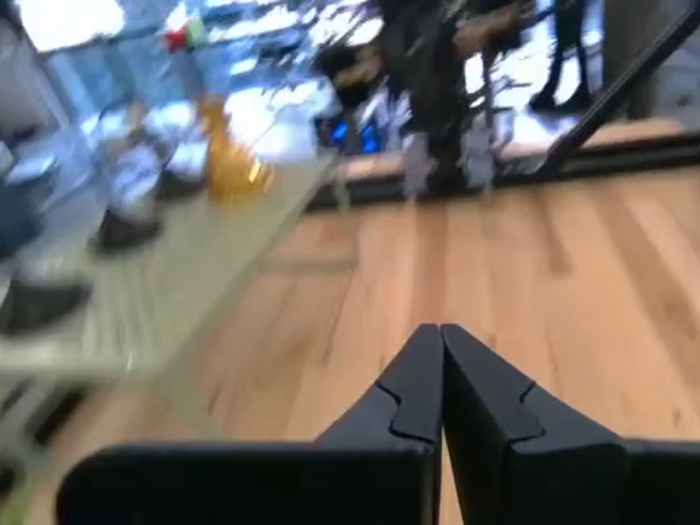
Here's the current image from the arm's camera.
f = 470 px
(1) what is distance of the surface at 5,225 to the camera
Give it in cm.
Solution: 329.4 centimeters
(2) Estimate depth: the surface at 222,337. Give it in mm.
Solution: 551 millimeters
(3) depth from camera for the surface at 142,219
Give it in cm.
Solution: 45.7 centimeters
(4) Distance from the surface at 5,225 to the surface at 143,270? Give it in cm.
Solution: 355.8 centimeters
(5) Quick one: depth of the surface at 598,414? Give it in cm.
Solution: 34.6 centimeters
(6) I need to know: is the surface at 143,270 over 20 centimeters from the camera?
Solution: yes
